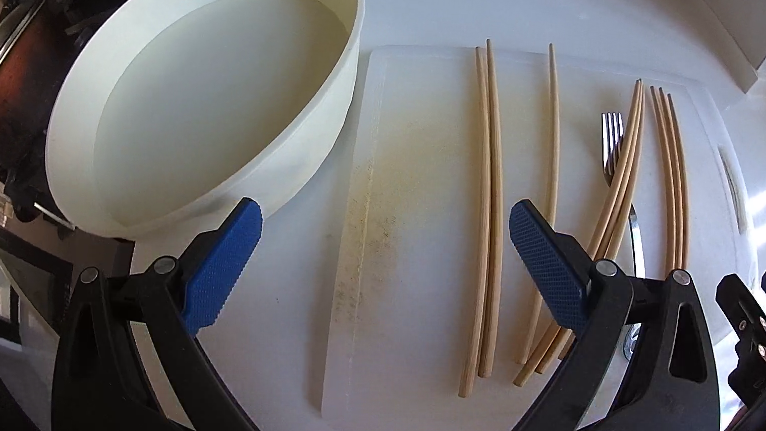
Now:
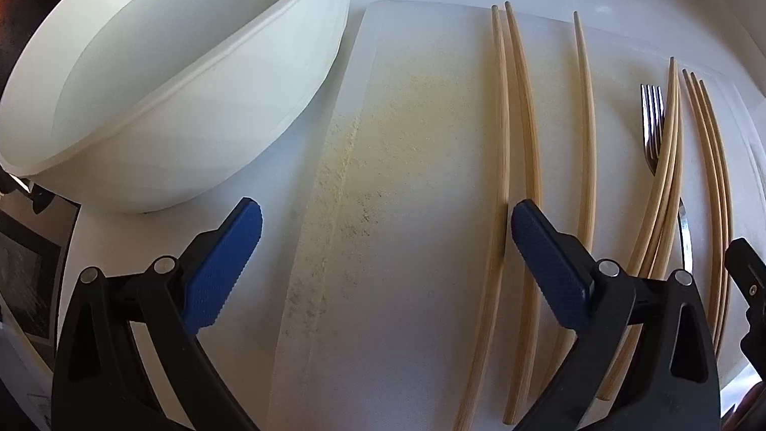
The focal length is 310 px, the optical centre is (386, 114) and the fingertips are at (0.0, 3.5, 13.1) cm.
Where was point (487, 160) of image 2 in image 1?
[475, 189]
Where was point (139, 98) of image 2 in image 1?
[173, 138]
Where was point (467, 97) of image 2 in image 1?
[456, 137]
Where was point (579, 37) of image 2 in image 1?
[552, 70]
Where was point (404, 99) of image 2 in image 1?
[407, 141]
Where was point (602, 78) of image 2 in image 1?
[570, 107]
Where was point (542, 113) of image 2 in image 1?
[515, 147]
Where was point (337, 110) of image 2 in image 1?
[357, 152]
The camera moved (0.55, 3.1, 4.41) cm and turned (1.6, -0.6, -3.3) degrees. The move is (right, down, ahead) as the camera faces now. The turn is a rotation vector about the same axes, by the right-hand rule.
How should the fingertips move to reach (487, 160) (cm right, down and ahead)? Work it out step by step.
Match in image 1: (475, 189)
Lens distortion: small
Corrected for the turn = (475, 189) rotated by (-1.6, 0.6, 3.3) degrees = (474, 204)
Disparity in y = 204 - 160 = 44 px
Pixels from centre = 204 - 114 = 90 px
Depth = (focal length · move down - pixels from centre · move ahead) / disparity = (310 · 3.1 - 90 · 4.41) / 44 = (961 - 396.9) / 44 = 564.1 / 44 = 12.8 cm
Right of the camera ≈ 4.4 cm
Down from the camera ≈ 2.0 cm
Offset = (right, down, depth) - fingertips = (4.4, 2.0, 12.8) - (0.0, 3.5, 13.1) = (4.4, -1.5, -0.3) cm
Between the fingers? maybe
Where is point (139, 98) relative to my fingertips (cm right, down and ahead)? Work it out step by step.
Match in image 1: (173, 138)
Lens distortion: too large to triangulate
Estimated depth ≈ 14.3 cm
Right of the camera ≈ -14.8 cm
Down from the camera ≈ -1.0 cm
Offset = (right, down, depth) - fingertips = (-14.8, -1.0, 14.3) - (0.0, 3.5, 13.1) = (-14.8, -4.5, 1.2) cm
Between the fingers? no
